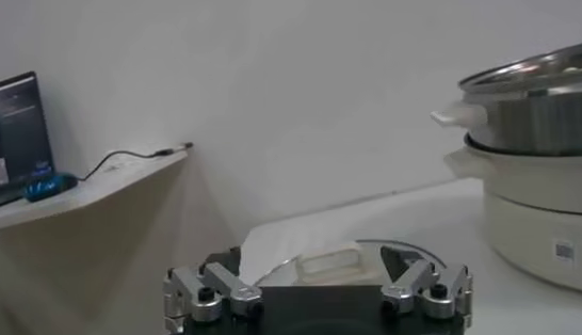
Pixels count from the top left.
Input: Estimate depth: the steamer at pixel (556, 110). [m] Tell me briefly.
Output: Approximately 0.297 m.
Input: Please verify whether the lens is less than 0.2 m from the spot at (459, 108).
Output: no
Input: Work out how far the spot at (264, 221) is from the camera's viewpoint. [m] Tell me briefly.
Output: About 0.803 m.
